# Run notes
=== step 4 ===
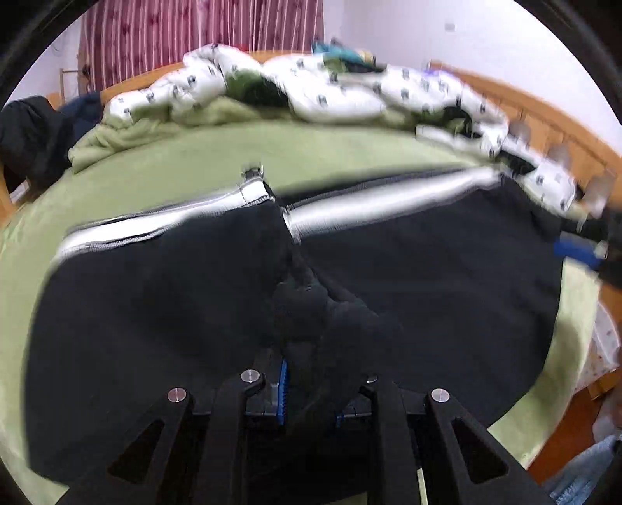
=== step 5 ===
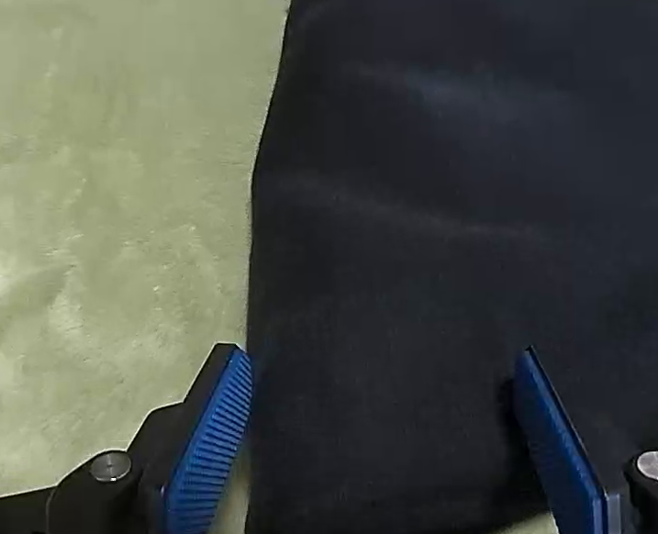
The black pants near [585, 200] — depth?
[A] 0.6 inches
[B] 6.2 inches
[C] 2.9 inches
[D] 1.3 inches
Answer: [B]
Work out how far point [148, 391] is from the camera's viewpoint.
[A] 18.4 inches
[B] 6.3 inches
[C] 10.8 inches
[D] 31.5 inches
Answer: [B]
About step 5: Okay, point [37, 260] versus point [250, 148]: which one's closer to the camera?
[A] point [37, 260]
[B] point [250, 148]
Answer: [A]
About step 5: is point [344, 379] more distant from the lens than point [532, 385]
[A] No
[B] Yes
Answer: [B]
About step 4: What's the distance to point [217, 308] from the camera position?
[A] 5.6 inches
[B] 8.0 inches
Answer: [A]
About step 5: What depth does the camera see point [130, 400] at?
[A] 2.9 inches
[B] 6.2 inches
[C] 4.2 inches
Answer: [B]
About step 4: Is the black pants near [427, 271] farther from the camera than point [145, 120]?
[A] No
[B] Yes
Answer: [A]
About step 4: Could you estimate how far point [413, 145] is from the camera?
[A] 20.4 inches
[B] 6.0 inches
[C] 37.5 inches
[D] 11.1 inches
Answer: [A]
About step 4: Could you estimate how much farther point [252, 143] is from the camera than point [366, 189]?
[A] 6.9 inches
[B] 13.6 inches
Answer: [A]
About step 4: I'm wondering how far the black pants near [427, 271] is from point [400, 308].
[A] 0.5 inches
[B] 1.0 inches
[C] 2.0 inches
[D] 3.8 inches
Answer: [C]
